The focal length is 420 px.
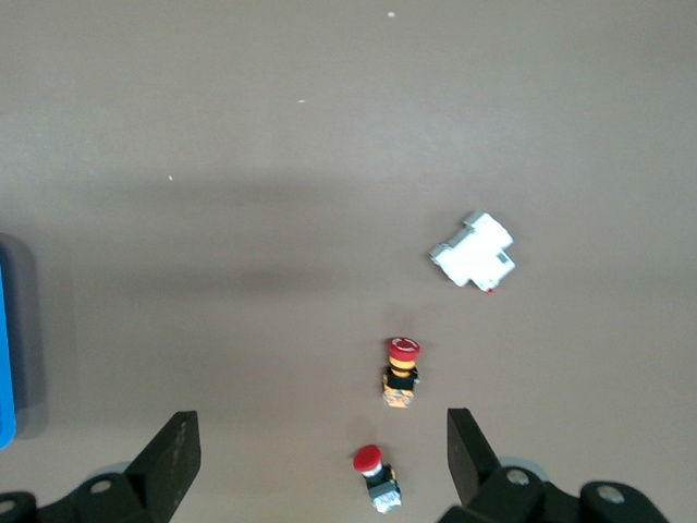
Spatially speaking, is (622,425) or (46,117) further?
(622,425)

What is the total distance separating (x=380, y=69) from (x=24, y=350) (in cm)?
53.3

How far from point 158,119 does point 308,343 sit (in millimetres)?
303

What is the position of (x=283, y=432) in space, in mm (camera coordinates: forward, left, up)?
(537, 86, -216)

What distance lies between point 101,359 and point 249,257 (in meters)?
0.23

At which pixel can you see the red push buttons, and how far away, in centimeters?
(401, 369), 49.2 centimeters

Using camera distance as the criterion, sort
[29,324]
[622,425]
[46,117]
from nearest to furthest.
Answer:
[46,117] → [29,324] → [622,425]

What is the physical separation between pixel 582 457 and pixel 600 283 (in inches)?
9.37

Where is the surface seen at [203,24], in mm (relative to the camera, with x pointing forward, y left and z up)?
(431, 153, 247)

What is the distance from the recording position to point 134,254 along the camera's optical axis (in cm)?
48.3

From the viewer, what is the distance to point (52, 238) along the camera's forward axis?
477mm

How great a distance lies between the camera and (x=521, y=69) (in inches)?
17.58

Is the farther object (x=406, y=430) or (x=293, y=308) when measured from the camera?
(x=406, y=430)

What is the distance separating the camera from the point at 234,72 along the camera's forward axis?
0.44m

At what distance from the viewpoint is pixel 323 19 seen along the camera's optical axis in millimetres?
432

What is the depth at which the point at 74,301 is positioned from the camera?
494 mm

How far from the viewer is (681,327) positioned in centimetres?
51.4

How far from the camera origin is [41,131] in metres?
0.45
